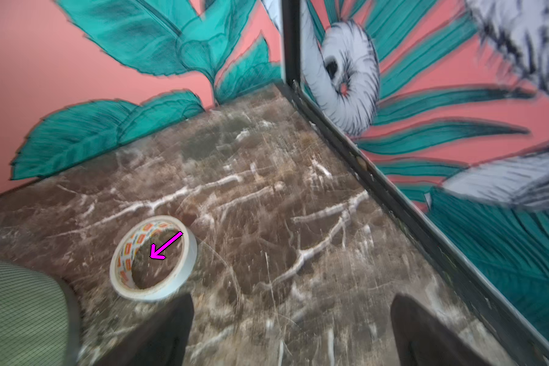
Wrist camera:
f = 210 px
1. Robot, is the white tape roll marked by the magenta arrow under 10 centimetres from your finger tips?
nope
